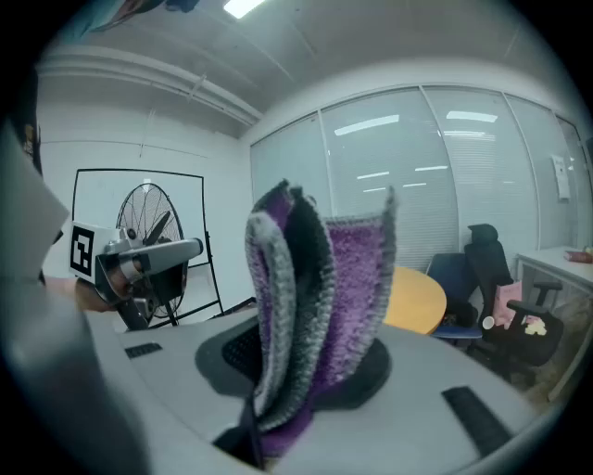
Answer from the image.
**What is the distance between the point at x=381, y=194 and the point at x=275, y=134, measured point to point?
1: 2.04 m 2: 1.40 m**
2

**Can you tell how far the point at x=385, y=192 is from the camera?
1: 1.01 m 2: 0.65 m 3: 0.42 m**
1

**Please tell me whether the point at x=275, y=134 or the point at x=381, y=194 is farther from the camera.
1: the point at x=381, y=194 2: the point at x=275, y=134**
2

**what depth is the point at x=208, y=134 at
1: 1.35 m 2: 0.84 m**
1

**Estimate depth: the point at x=219, y=191.
1: 0.54 m 2: 0.33 m 3: 1.48 m 4: 0.90 m**
3

**For this image, determine the depth of the point at x=231, y=243.
1: 1.57 m 2: 0.22 m 3: 0.42 m 4: 0.81 m**
1

